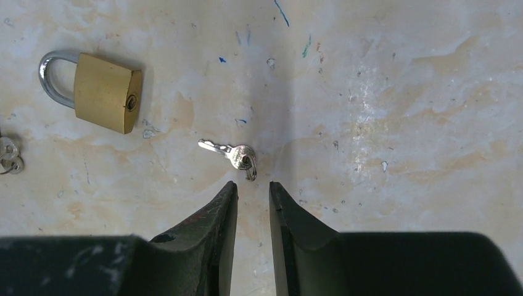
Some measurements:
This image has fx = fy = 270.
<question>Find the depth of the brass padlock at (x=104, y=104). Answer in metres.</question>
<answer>0.143 m</answer>
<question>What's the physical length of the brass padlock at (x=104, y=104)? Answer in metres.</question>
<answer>0.060 m</answer>
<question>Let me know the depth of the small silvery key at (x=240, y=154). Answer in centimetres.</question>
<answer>15.7 cm</answer>
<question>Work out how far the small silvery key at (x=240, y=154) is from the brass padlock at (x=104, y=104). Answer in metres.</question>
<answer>0.079 m</answer>
